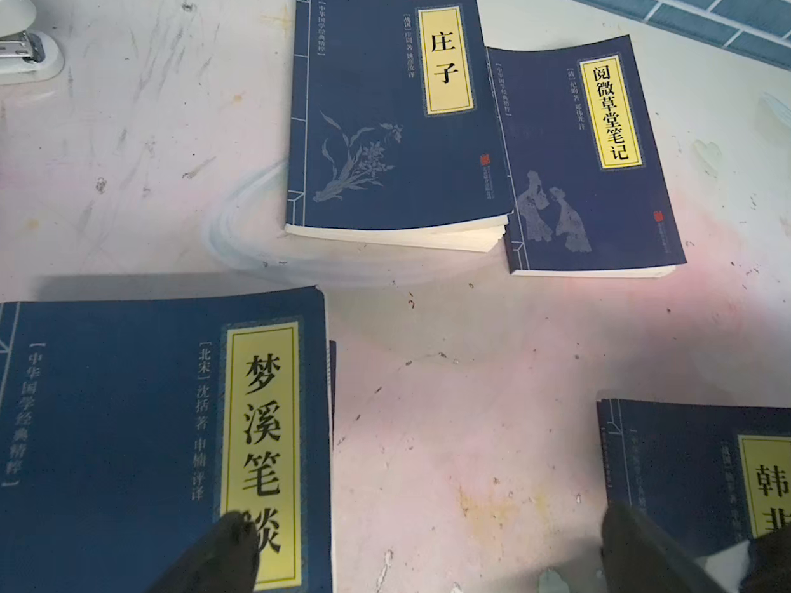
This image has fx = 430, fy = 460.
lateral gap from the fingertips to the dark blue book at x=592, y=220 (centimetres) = 11.7 to the right
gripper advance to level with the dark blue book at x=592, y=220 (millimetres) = 225
